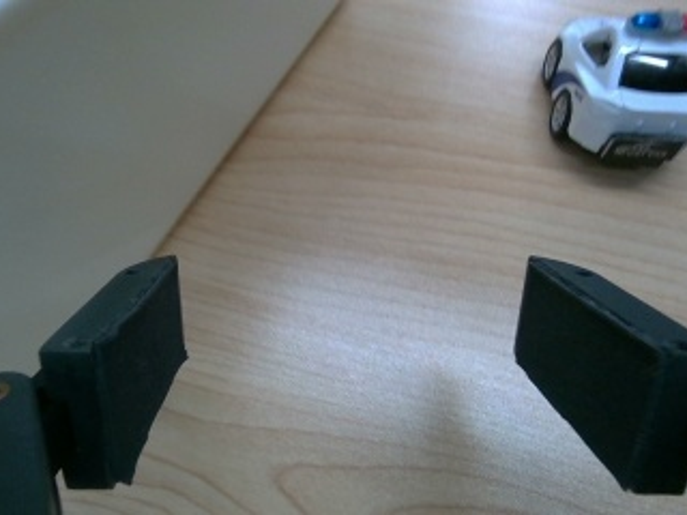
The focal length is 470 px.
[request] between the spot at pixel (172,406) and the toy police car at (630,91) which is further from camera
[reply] It's the toy police car at (630,91).
